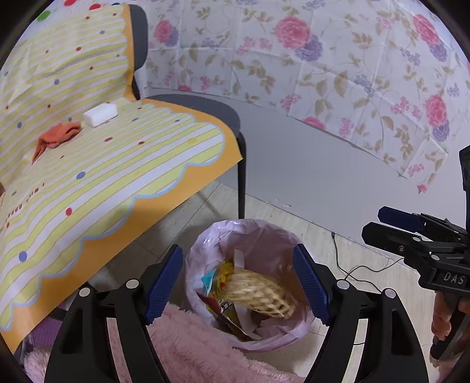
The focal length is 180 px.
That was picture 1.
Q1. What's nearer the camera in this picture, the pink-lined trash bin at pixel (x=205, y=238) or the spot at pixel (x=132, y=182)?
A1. That would be the spot at pixel (x=132, y=182).

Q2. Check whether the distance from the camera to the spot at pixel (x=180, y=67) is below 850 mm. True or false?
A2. true

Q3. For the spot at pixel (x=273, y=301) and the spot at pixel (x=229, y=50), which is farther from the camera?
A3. The spot at pixel (x=229, y=50) is the more distant one.

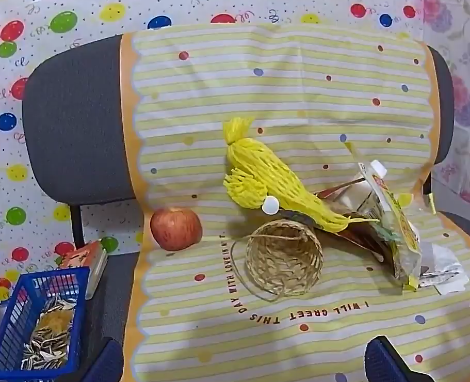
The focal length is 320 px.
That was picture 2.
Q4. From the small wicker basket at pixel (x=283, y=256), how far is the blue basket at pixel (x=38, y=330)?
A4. ~329 mm

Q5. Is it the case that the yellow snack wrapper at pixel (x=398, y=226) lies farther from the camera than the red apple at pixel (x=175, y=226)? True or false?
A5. false

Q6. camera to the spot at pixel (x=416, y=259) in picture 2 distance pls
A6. Approximately 330 mm.

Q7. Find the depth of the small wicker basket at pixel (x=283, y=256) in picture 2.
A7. It's roughly 411 mm from the lens.

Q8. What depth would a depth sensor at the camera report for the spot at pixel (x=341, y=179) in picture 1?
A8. I'd estimate 561 mm.

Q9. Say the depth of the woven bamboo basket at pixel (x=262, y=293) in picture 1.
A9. Close to 313 mm.

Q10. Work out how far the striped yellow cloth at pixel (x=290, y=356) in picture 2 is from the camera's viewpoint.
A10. Estimated at 287 mm.

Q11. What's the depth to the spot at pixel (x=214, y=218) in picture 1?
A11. It's about 731 mm away.

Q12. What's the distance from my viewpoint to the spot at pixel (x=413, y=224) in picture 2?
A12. Looks like 531 mm.

